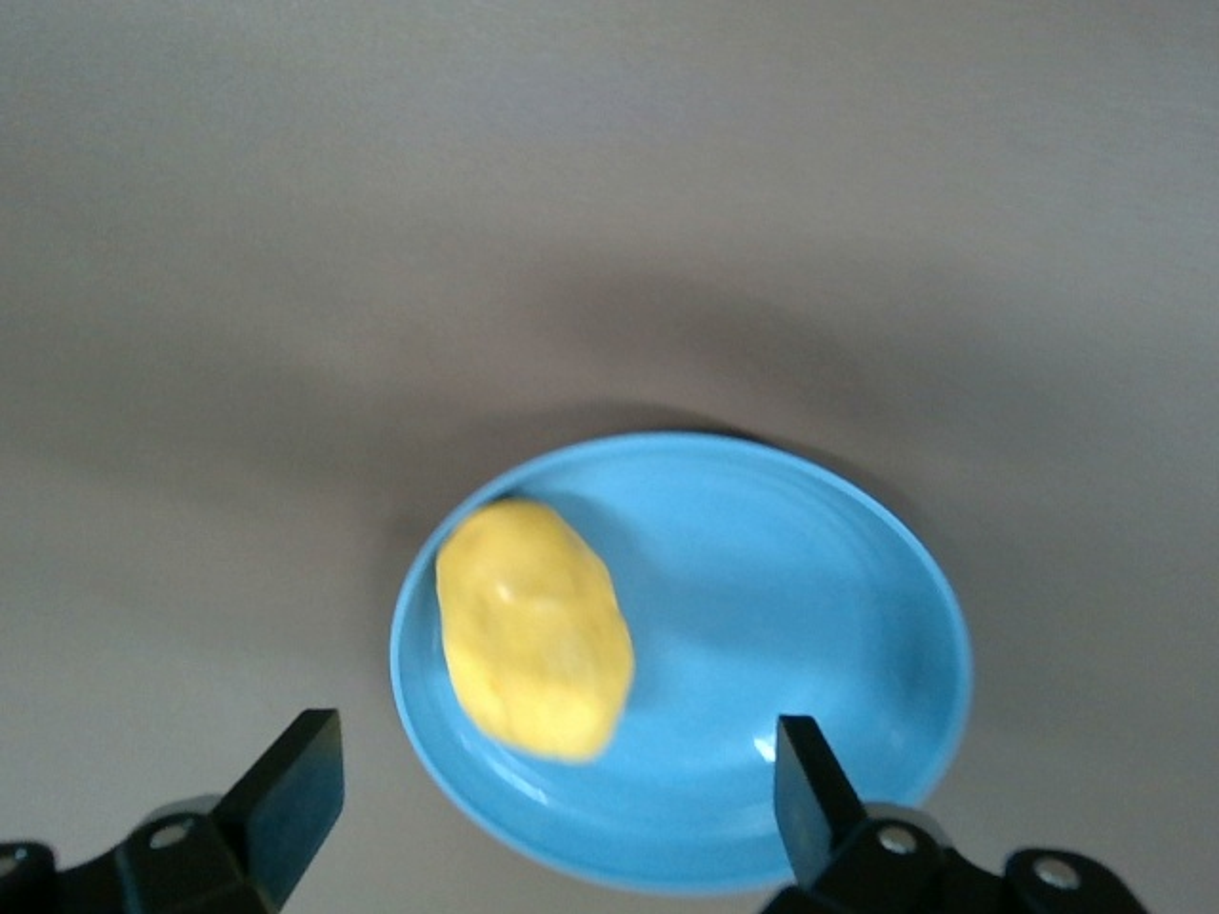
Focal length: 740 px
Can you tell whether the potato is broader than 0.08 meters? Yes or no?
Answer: no
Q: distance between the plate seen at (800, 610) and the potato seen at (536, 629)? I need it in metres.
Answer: Roughly 0.098 meters.
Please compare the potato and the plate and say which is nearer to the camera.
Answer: The potato is nearer.
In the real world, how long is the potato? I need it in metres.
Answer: around 0.088 meters
